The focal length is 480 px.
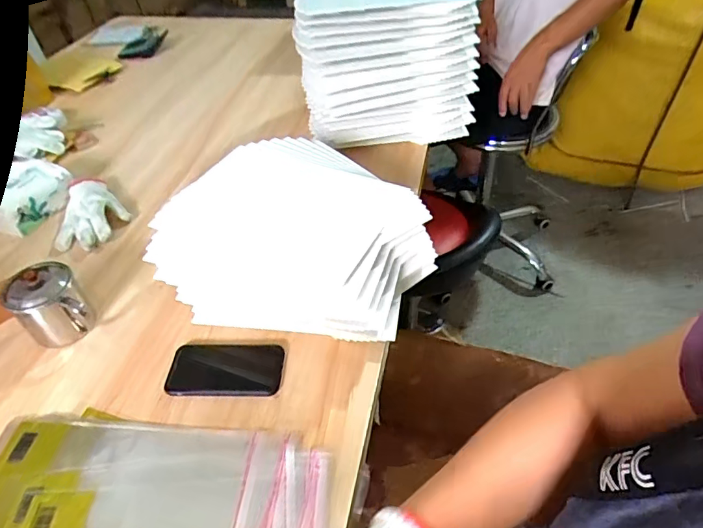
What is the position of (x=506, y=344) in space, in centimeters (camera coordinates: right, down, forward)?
(52.9, 27.6, 164.9)

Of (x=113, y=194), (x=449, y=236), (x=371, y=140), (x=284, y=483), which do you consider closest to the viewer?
(x=284, y=483)

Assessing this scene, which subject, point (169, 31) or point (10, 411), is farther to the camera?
point (169, 31)

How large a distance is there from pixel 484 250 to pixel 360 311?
592 millimetres

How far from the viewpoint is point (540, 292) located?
1764 millimetres

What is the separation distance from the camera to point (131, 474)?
54.3 cm

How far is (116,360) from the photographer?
65.8 centimetres

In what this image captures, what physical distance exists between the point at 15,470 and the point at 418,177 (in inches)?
35.08

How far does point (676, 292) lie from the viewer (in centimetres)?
176.9

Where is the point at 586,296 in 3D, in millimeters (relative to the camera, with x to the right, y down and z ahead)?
(852, 117, 1750)

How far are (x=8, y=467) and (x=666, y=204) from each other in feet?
7.592

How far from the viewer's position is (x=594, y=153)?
1.917 m

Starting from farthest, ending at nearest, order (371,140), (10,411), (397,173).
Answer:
(397,173), (371,140), (10,411)

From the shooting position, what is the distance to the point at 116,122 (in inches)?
43.09

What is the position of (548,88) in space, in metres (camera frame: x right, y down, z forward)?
(0.532, -0.472, 1.301)

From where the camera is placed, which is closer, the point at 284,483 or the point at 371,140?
the point at 284,483

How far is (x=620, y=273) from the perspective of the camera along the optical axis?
186.2cm

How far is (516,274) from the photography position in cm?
181.6

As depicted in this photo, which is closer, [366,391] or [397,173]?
[366,391]

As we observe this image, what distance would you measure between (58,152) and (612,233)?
76.74 inches

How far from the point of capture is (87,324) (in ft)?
2.148

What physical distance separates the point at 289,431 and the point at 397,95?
0.615m

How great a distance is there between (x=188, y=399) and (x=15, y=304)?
0.264m
